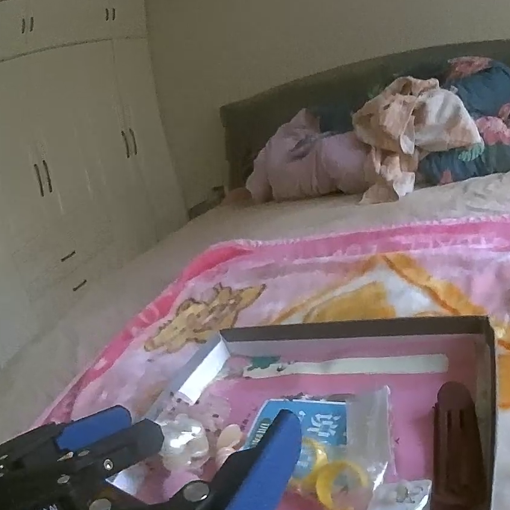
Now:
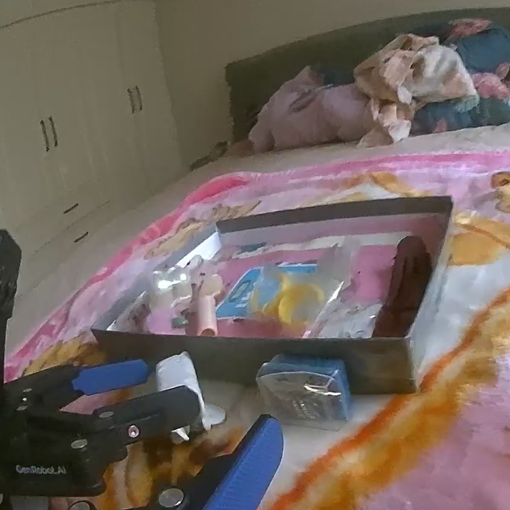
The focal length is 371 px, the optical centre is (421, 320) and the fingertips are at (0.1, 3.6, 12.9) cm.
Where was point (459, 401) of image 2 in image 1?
out of view
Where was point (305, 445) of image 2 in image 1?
out of view
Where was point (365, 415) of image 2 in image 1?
out of view
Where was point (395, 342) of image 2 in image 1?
out of view
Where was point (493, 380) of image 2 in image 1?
out of view
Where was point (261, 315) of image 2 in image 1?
[296, 491]
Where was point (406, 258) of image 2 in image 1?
[449, 412]
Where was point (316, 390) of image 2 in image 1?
out of view
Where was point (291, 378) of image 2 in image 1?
out of view
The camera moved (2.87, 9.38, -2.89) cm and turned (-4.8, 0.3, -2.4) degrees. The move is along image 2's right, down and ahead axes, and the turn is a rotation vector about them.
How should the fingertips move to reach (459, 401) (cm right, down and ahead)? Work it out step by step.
In image 1: out of view, so can't triangulate
Depth ≈ 18.4 cm
Right of the camera = (x − centre x) × depth ÷ focal length = (459 − 421) × 18.4 ÷ 371 = 1.9 cm
Down from the camera = (y − centre y) × depth ÷ focal length = (401 − 320) × 18.4 ÷ 371 = 4.0 cm
From the fingertips = (right, down, depth) − fingertips = (1.9, 4.0, 18.4) − (0.1, 3.6, 12.9) = (1.8, 0.4, 5.5) cm
Between the fingers? no
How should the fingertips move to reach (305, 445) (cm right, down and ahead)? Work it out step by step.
In image 1: out of view, so can't triangulate
Depth ≈ 17.4 cm
Right of the camera ≈ -5.9 cm
Down from the camera ≈ 6.4 cm
From the fingertips = (right, down, depth) − fingertips = (-5.9, 6.4, 17.4) − (0.1, 3.6, 12.9) = (-6.0, 2.8, 4.5) cm
Between the fingers? no
